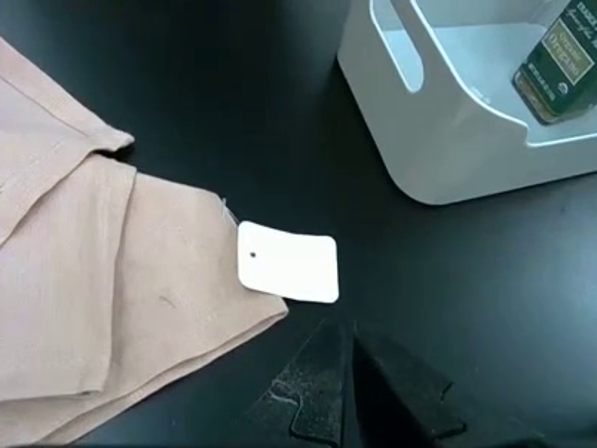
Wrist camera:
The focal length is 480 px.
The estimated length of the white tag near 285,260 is 4.8 centimeters.
